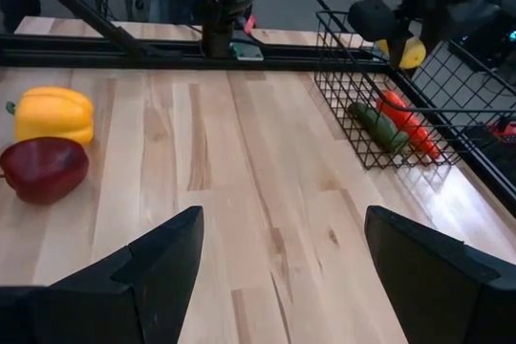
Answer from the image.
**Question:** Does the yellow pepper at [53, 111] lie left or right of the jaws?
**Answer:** left

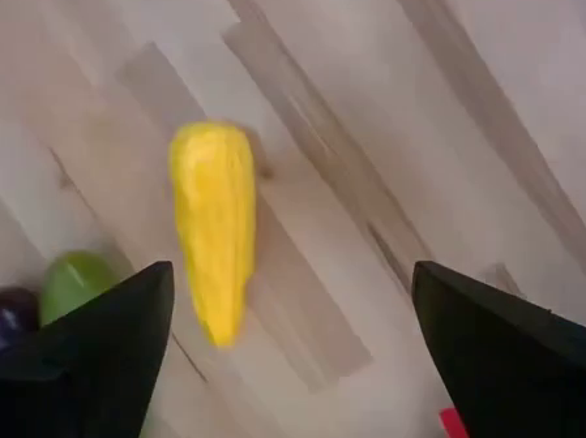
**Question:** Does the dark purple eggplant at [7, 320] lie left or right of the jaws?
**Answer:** left

